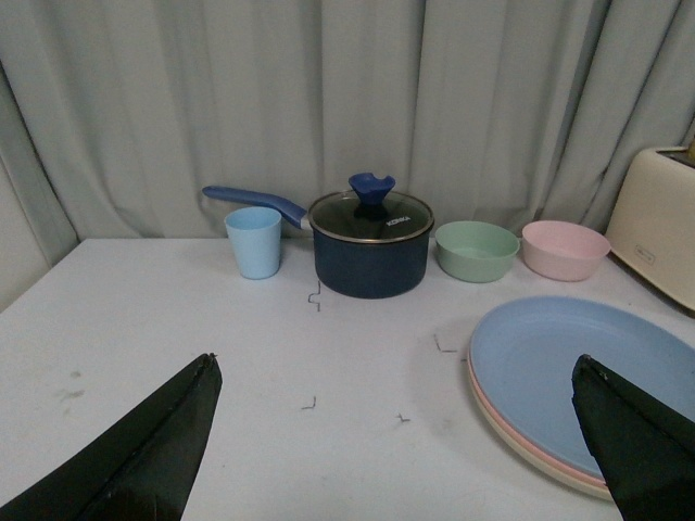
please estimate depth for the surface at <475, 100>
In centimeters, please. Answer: 57.5
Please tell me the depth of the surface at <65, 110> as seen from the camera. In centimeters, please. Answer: 57.1
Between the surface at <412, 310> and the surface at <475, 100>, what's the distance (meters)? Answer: 0.293
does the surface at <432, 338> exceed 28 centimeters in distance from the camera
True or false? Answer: True.
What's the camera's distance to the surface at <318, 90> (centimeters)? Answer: 58.7
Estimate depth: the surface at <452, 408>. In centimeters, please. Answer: 41.4
